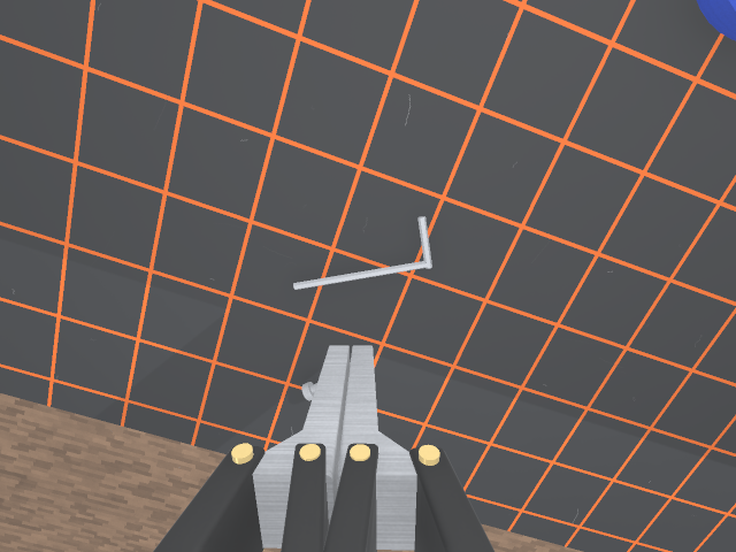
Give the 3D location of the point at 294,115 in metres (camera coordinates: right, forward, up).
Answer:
(-0.039, 0.221, 0.085)

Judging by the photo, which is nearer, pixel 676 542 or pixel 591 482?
pixel 591 482

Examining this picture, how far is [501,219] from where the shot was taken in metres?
0.240

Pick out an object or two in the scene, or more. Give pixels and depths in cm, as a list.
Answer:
- hex key (381, 270): 24.7 cm

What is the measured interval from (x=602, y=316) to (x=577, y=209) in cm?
7.2

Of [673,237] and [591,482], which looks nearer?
[673,237]

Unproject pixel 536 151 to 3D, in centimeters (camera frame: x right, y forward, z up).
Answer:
(9.2, 22.7, 6.8)

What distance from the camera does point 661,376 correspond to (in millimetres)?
276

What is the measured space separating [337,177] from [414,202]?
0.046 m

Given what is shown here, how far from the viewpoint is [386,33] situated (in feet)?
0.683

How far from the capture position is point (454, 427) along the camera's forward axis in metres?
0.290

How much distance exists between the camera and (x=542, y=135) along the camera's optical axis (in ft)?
0.736

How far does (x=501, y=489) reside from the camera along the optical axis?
31.0cm

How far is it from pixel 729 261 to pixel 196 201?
0.315 meters

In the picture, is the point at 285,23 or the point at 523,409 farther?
the point at 523,409

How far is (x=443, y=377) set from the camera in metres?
0.277

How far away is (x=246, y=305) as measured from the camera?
10.21 inches

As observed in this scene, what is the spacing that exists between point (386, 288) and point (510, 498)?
194 millimetres
